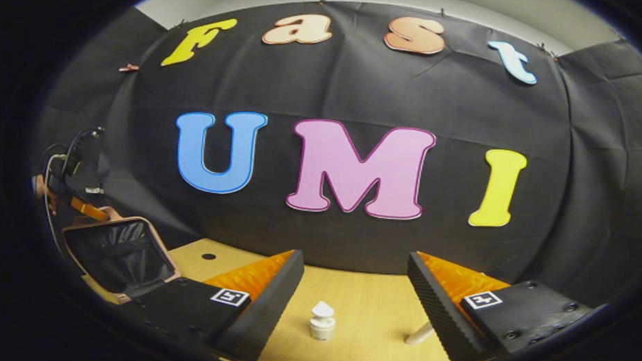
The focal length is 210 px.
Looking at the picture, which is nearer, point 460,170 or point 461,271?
point 461,271

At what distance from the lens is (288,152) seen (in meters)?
0.599

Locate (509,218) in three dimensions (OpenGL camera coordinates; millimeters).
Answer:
(650, -154, -488)

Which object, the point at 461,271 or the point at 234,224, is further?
the point at 234,224

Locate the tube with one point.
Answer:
(419, 333)

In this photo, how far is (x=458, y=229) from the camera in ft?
1.768

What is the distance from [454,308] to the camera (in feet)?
0.192

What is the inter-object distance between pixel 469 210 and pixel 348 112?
499 millimetres

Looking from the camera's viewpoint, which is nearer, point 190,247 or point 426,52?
point 426,52

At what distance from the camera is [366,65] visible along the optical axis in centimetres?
51.6

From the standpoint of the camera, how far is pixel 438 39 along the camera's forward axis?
452 mm

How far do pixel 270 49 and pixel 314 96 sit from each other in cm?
29.3

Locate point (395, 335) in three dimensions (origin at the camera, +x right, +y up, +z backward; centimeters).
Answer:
(15.8, -44.1, -34.2)

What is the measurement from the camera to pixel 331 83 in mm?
542

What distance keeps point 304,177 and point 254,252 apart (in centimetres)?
41.3

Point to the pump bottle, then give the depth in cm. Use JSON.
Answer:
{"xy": [322, 320], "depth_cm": 29.2}

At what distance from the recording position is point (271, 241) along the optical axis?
674mm

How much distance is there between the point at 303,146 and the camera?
58.6cm

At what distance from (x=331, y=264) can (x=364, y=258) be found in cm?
11.6
